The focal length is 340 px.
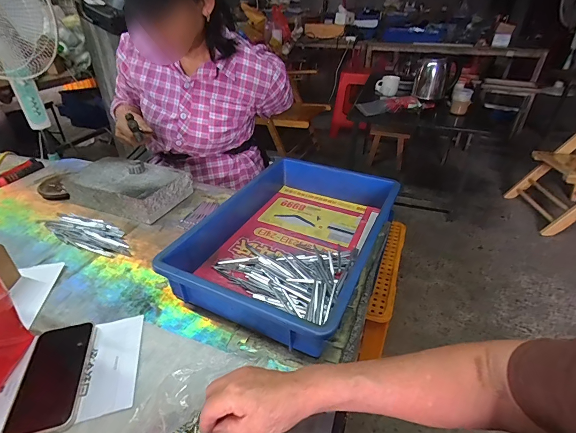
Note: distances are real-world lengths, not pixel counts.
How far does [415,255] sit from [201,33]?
1.10m

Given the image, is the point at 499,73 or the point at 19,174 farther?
the point at 499,73

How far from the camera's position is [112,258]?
60.8cm

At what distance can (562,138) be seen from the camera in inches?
81.31

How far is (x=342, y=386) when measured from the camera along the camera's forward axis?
1.062ft

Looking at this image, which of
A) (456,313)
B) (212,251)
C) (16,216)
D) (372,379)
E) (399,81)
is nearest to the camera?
(372,379)

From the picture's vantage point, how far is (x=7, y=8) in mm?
837

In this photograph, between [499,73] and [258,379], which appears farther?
[499,73]

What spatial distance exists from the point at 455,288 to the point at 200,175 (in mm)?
982

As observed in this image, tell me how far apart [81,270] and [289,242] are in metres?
0.37

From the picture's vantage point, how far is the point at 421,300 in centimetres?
119.2

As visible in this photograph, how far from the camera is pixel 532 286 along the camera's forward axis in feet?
3.92

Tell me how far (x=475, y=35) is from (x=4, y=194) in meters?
2.14

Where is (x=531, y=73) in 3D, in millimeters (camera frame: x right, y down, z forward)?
(1180, -690, 1626)

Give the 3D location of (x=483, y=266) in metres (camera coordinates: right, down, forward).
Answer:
(0.753, 0.193, 1.294)

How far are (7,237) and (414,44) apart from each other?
203.5 cm

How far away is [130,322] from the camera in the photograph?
19.45 inches

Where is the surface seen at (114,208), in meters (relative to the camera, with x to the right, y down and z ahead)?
(-0.369, -0.018, 0.714)

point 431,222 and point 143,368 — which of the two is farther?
point 431,222

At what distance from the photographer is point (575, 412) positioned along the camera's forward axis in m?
0.23

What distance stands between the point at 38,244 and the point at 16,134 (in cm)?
140.9

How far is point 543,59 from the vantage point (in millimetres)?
1590

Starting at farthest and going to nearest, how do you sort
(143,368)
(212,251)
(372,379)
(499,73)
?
(499,73), (212,251), (143,368), (372,379)
